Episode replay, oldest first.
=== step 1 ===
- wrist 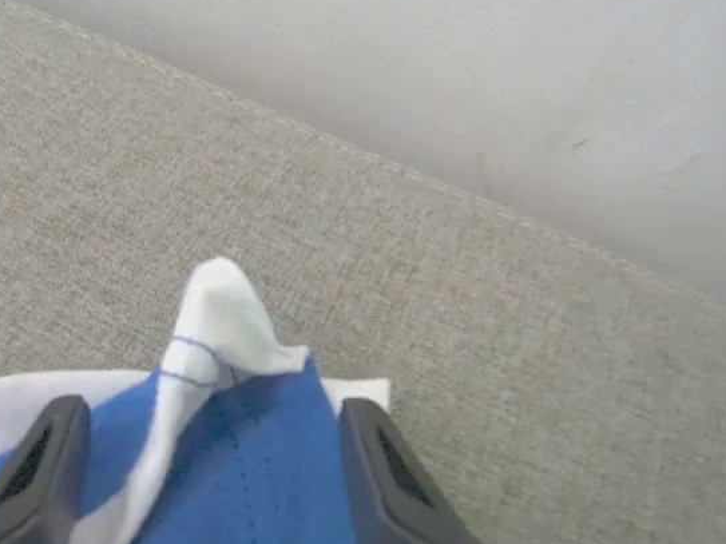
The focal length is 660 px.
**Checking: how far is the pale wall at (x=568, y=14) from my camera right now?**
0.209 meters.

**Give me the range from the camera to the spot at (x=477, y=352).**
0.154 meters.

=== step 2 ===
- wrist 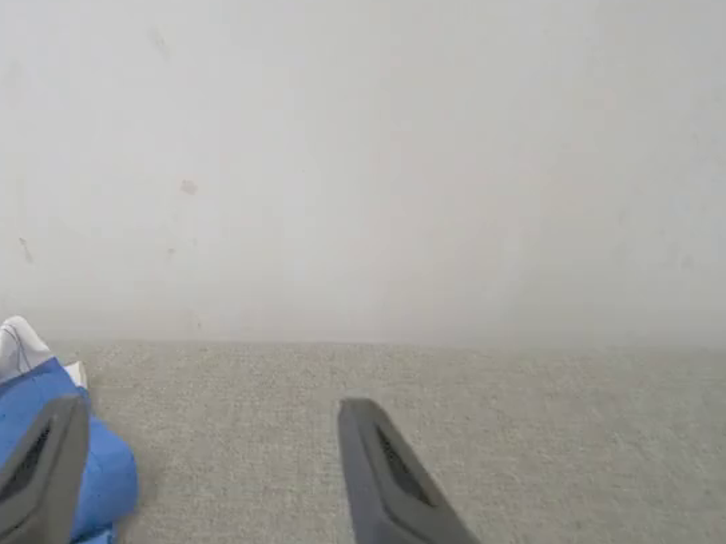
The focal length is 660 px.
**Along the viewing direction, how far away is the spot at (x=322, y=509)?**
0.256 meters.

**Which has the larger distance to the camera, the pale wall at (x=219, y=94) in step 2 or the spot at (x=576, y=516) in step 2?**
The pale wall at (x=219, y=94) in step 2.

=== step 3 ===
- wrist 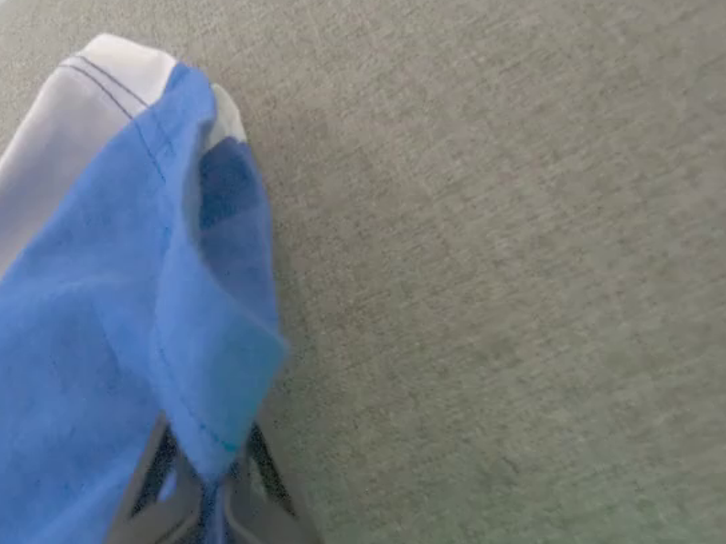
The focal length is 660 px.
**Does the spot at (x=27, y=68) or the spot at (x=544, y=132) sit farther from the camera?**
The spot at (x=27, y=68).

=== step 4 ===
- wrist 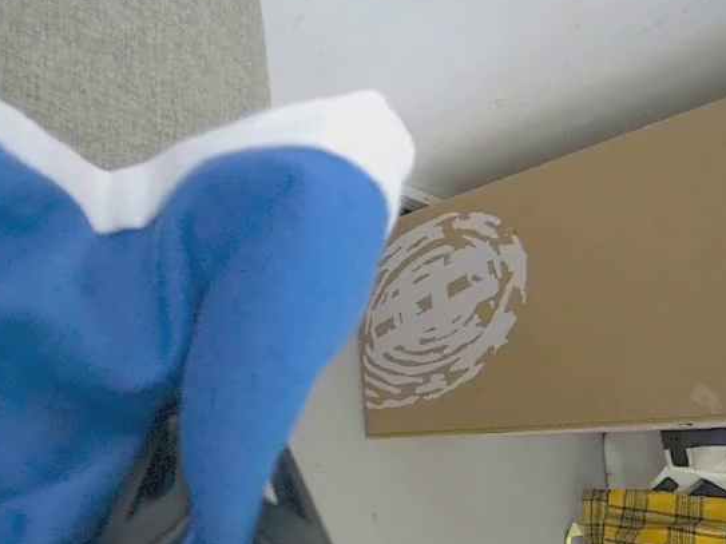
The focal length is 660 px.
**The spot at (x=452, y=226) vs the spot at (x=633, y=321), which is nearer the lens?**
The spot at (x=633, y=321).

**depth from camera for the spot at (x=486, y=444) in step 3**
0.119 meters.

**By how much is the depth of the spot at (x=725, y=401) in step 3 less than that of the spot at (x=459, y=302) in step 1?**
0.048 meters.

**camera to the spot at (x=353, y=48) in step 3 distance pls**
0.176 meters.

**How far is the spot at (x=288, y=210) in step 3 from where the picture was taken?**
0.158 meters.

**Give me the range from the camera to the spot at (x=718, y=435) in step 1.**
0.158 meters.

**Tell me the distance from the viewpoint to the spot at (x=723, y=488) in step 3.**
0.107 meters.

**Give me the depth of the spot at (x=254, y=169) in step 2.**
0.408 meters.

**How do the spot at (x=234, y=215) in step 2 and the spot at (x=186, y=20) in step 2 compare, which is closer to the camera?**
The spot at (x=186, y=20) in step 2.

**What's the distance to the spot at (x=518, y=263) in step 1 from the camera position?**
0.171 meters.

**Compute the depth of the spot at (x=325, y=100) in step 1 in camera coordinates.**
0.270 meters.

